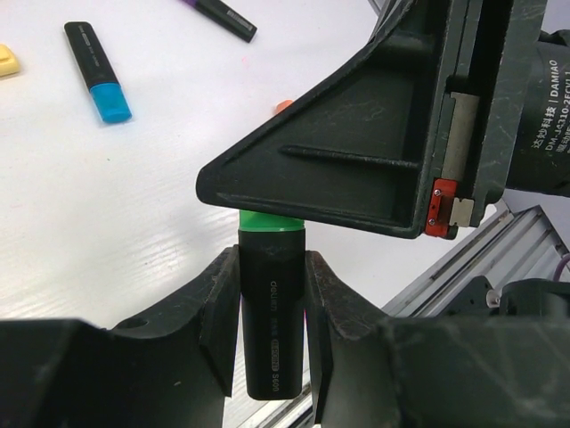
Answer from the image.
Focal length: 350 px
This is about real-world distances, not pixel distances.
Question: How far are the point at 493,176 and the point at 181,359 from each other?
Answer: Close to 4.1 in.

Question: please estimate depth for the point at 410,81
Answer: Close to 4.8 in.

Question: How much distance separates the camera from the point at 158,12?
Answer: Roughly 14.9 in from the viewpoint.

